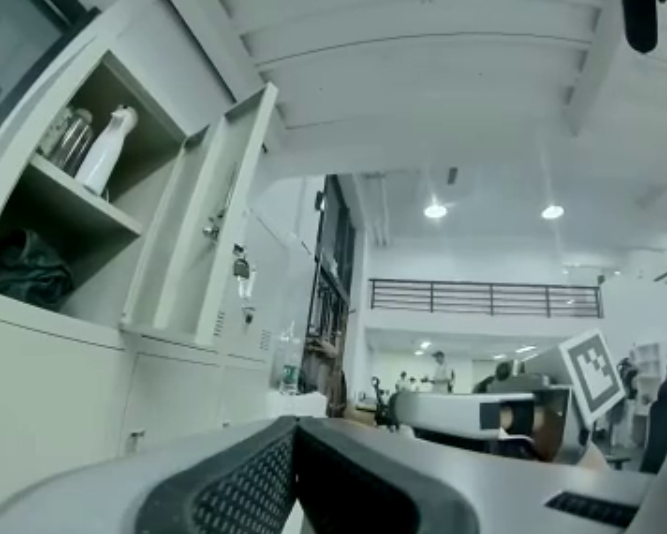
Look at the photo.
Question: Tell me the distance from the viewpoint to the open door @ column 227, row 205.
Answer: Roughly 33.4 cm.

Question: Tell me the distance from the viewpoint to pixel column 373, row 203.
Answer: Roughly 564.4 cm.

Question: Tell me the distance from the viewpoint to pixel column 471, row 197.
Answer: Roughly 514.5 cm.

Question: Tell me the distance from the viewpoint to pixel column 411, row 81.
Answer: Roughly 142.4 cm.

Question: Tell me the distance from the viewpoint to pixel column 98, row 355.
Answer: Roughly 34.0 cm.

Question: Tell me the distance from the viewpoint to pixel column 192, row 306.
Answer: Roughly 30.0 cm.

